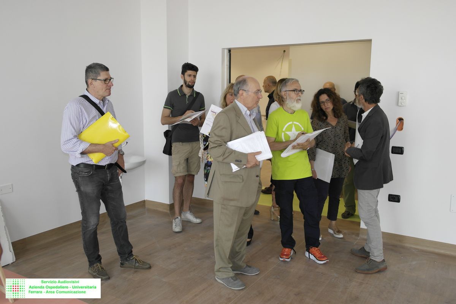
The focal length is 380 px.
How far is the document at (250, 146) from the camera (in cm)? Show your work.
Endpoints: (230, 163), (269, 148)
Real span ≈ 32.9 cm
Span in the image = √((269 − 230)² + (163 − 148)²) = 42 px
Distance from the camera = focal length × real span ÷ span in the image = 380 × 32.9 ÷ 42 = 297.7 cm
